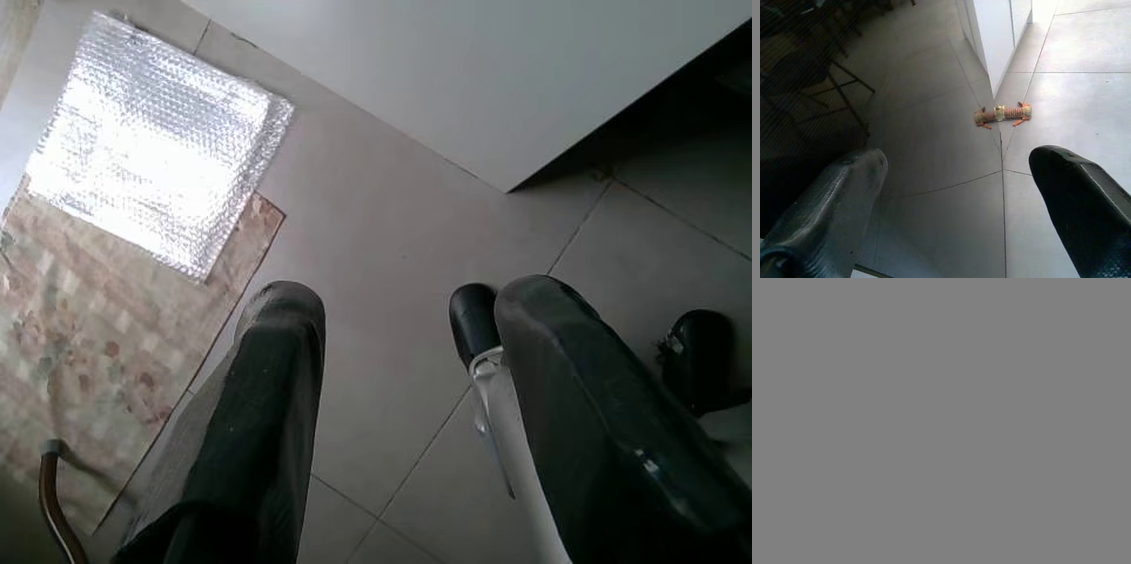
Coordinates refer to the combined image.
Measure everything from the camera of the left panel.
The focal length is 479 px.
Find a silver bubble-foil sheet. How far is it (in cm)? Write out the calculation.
Location: (160, 141)
Edges: (59, 97), (249, 195)
Apparent size = sqrt((249 - 59)**2 + (195 - 97)**2) = 214 px
Real size ~ 33.0 cm
Distance from the camera = focal length * real size / apparent size = 479 * 33.0 / 214 = 73.9 cm
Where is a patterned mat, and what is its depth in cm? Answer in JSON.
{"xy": [106, 352], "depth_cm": 75.3}
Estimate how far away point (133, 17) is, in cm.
68.5
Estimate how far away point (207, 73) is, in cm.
67.3
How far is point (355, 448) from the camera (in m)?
0.710
